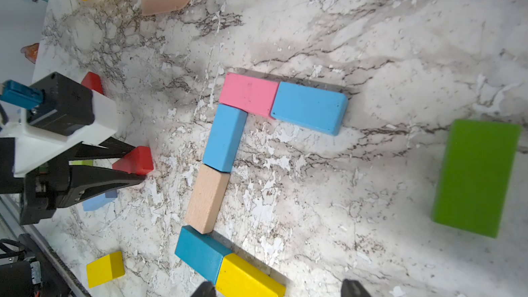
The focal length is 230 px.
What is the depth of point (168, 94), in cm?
28.0
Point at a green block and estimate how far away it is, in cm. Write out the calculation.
Position in the image: (475, 176)
Opposite edges: (463, 229), (487, 121)
Span in the image = sqrt((487 - 463)^2 + (229 - 121)^2) = 111 px
Actual span: about 6.0 cm
Depth = focal length * actual span / span in the image = 230 * 6.0 / 111 = 12.4 cm
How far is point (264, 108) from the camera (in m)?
0.197
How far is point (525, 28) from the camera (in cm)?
13.5
